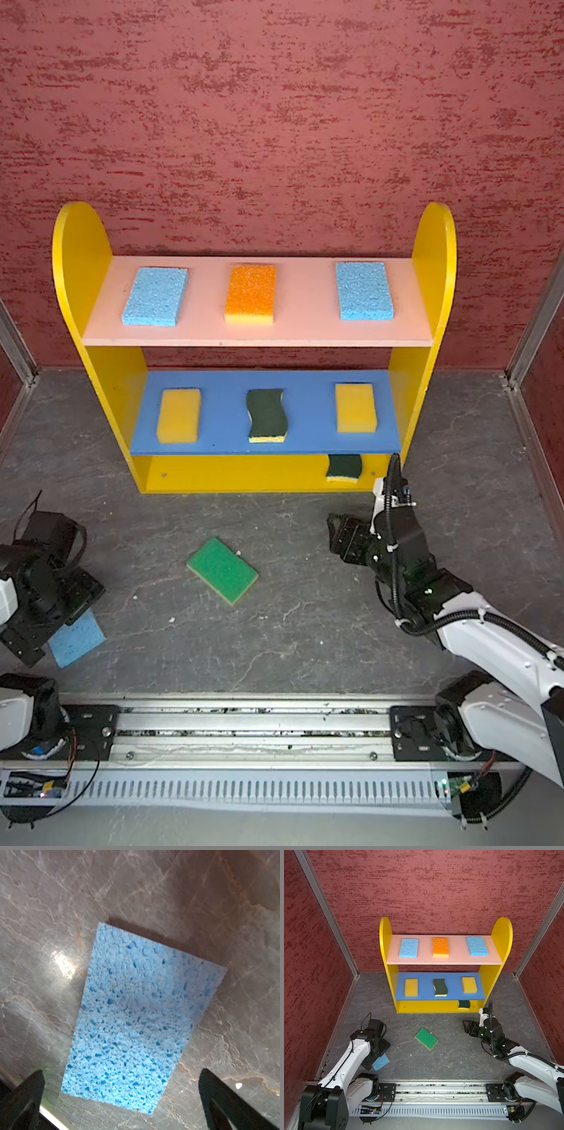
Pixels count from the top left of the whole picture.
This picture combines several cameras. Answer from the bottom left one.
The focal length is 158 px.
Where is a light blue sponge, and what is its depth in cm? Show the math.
Location: (137, 1017)
Opposite edges: (80, 1006), (186, 1044)
Span in pixels = sqrt((186 - 80)^2 + (1044 - 1006)^2) = 113 px
Physical span ≈ 7.3 cm
Distance from the camera = focal length * physical span / span in pixels = 158 * 7.3 / 113 = 10.2 cm
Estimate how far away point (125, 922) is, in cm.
9.5
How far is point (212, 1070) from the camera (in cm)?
13.0
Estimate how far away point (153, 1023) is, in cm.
10.1
